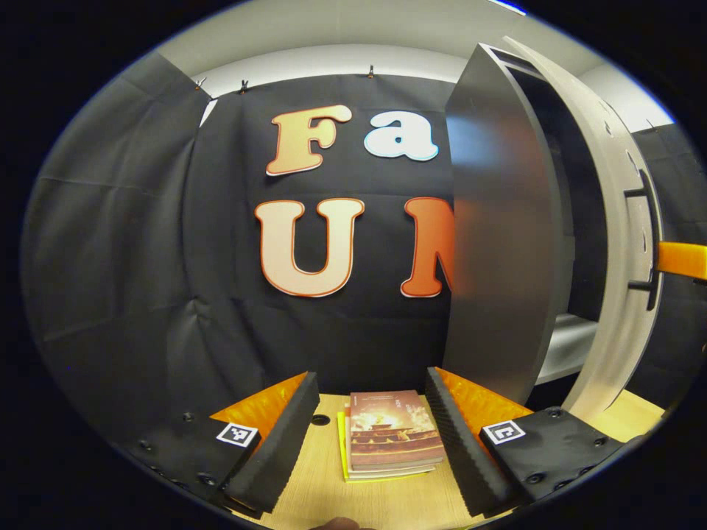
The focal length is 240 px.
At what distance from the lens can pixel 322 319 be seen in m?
0.641

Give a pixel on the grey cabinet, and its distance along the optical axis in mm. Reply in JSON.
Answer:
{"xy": [504, 244], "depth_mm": 283}

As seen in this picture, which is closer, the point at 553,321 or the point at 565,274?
the point at 553,321

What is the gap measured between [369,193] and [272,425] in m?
0.628

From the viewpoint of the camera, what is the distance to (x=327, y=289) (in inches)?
24.93

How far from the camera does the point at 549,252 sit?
7.08 inches

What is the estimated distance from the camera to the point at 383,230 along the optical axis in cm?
61.1

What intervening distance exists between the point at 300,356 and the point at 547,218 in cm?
71.6

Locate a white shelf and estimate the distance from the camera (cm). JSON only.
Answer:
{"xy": [563, 347], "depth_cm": 25.0}

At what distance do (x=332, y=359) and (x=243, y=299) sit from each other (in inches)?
13.83

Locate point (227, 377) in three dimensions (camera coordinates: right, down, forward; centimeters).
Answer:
(-45.2, 44.3, 65.0)

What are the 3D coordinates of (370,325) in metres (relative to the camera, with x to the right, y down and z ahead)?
(0.044, 0.189, 0.626)

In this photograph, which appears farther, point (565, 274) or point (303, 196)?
point (303, 196)

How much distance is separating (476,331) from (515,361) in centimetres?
13.9

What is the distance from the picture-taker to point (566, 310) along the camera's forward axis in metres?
0.428

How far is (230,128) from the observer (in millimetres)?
648

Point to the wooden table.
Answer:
[328,493]

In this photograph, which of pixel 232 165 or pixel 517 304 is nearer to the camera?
pixel 517 304

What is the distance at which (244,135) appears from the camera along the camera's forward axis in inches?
25.89

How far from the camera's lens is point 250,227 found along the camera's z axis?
66.9 cm
